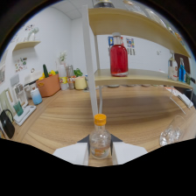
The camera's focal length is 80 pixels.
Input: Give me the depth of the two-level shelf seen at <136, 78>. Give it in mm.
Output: 129 millimeters
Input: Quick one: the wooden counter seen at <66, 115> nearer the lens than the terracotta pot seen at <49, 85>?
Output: yes
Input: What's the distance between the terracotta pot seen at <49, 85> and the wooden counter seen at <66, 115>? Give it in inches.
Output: 13.2 inches
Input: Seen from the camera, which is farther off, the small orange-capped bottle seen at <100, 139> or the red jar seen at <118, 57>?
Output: the red jar
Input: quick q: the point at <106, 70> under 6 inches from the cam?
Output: no
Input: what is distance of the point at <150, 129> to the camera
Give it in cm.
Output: 18.9 centimeters
